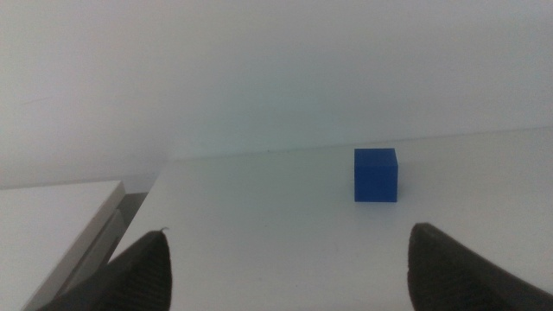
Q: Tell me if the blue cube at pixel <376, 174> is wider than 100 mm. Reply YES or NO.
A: NO.
